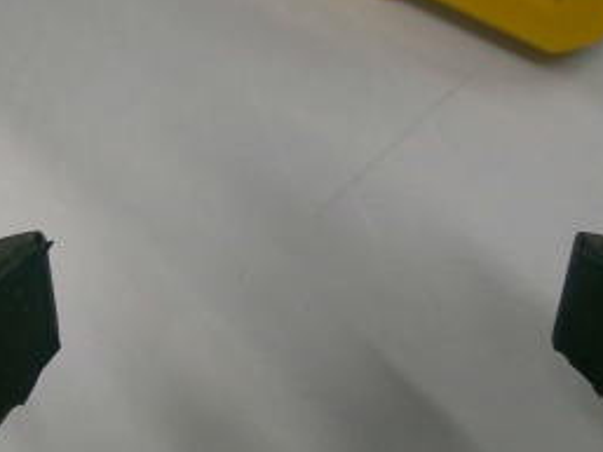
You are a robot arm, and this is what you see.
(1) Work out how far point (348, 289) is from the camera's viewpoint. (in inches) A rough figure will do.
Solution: Approximately 5 in.
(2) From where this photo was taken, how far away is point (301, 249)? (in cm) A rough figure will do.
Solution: It's roughly 15 cm from the lens.
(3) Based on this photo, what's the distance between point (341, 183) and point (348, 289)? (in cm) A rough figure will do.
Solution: Approximately 4 cm.
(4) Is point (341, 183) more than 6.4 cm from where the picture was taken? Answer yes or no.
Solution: yes
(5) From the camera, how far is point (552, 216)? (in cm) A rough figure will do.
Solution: About 15 cm.
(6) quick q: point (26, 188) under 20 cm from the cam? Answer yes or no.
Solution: yes
